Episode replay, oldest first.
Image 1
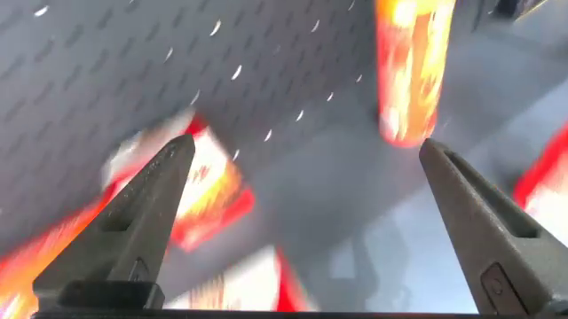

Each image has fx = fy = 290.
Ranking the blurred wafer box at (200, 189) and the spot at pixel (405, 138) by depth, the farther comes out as the spot at pixel (405, 138).
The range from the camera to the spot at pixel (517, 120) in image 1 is 357 mm.
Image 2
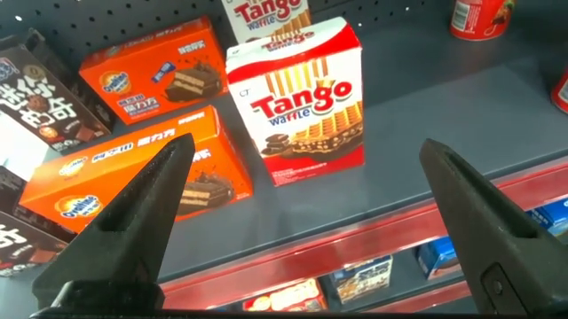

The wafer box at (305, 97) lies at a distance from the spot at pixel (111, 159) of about 167 mm.
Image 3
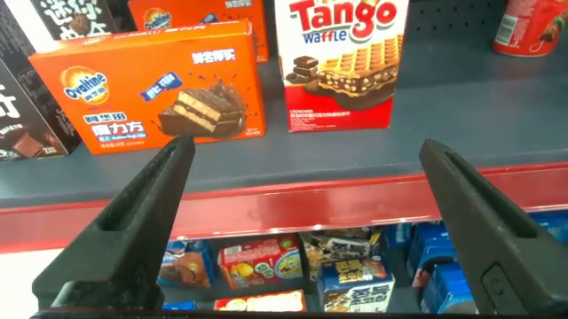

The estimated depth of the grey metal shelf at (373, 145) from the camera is 268 mm.
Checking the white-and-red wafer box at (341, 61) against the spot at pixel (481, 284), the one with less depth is the spot at pixel (481, 284).
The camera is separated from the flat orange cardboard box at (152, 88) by 254 mm.
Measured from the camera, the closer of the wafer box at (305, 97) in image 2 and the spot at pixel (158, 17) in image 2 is the wafer box at (305, 97) in image 2.
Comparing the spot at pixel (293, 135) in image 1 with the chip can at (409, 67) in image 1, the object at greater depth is the spot at pixel (293, 135) in image 1.
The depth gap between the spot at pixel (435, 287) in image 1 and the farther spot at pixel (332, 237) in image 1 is 55 mm.
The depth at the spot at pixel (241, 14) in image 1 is 283 mm.
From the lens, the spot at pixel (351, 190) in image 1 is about 355 mm away.
